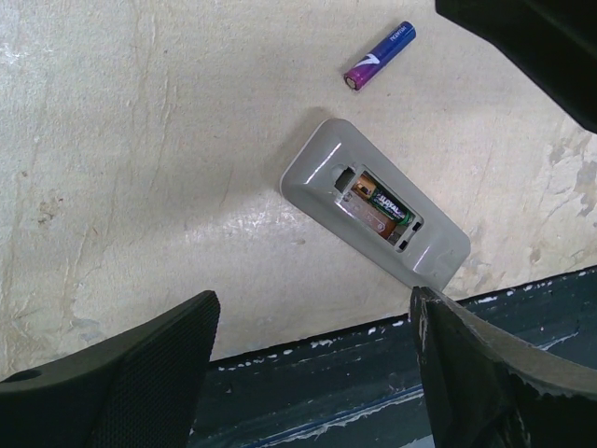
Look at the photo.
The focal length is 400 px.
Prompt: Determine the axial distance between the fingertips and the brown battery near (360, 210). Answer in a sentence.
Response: The gripper's remaining advance to be level with the brown battery near (360, 210) is 6.6 centimetres.

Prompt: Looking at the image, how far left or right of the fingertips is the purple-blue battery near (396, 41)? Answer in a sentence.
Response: Measured left/right from the fingertips, the purple-blue battery near (396, 41) sits 3.7 centimetres right.

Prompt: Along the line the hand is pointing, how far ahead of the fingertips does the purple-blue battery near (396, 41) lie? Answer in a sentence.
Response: For the fingertips to be even with the purple-blue battery near (396, 41), the arm must advance 12.3 centimetres.

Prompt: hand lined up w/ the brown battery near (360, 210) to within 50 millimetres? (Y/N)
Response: Y

